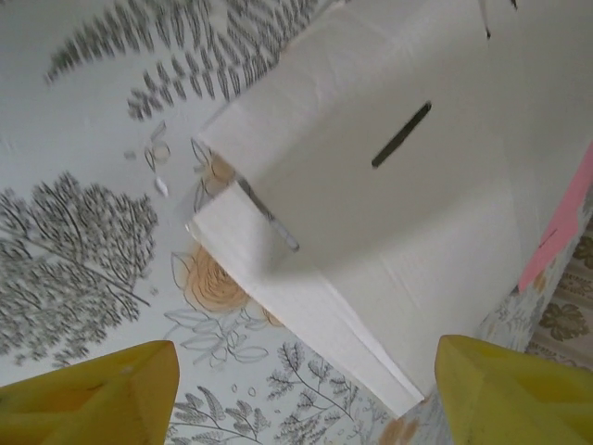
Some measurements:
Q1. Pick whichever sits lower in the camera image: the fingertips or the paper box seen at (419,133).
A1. the fingertips

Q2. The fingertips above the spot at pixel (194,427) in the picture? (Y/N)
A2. Y

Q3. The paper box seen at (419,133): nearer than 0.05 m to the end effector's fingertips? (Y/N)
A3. N

